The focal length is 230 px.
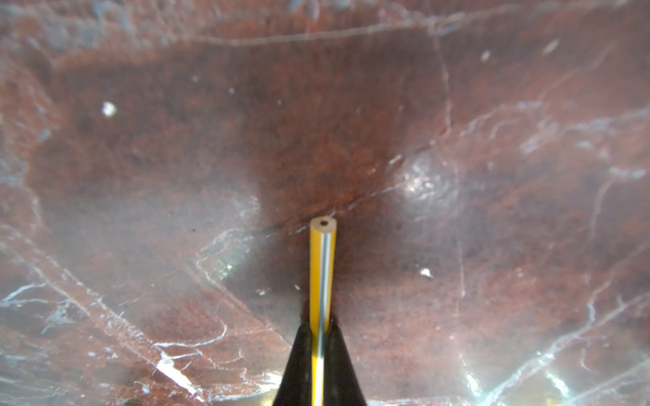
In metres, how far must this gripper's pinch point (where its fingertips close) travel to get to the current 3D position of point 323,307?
0.021

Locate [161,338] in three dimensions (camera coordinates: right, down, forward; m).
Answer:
(-0.073, 0.058, 0.106)

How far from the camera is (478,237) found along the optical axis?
0.068 metres

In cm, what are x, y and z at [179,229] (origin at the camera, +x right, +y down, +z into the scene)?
(-4.3, 0.7, 7.2)

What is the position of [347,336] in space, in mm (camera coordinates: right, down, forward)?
(13, 53, 98)

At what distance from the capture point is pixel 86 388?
0.467 ft

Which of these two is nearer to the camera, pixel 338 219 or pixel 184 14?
pixel 184 14

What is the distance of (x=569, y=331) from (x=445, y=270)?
63 millimetres

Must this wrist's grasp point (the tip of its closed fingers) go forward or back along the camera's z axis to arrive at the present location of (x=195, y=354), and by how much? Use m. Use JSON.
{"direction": "forward", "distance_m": 0.018}

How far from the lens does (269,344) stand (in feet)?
0.342

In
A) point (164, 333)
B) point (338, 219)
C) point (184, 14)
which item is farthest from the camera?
point (164, 333)

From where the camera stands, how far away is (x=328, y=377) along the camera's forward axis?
2.71 inches

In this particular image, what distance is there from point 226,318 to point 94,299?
0.055 meters

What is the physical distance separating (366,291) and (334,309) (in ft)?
0.049

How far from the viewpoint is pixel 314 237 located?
0.067m

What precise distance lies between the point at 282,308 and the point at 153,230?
0.171ft

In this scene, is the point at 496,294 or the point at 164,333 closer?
the point at 496,294

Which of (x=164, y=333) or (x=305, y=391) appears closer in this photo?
(x=305, y=391)

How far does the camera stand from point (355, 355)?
0.347 ft

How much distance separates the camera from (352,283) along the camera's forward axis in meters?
0.081

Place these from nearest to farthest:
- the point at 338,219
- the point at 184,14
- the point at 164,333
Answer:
the point at 184,14 → the point at 338,219 → the point at 164,333

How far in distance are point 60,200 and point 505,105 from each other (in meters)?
0.121

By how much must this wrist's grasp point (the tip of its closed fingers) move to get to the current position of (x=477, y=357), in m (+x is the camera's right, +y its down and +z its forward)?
(0.071, 0.013, 0.006)

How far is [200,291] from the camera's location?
0.286ft

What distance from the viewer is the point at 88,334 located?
108mm

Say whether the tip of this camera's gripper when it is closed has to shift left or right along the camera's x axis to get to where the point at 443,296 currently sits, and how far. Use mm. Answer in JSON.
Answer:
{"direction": "right", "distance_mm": 44}

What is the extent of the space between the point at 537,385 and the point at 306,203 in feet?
0.481
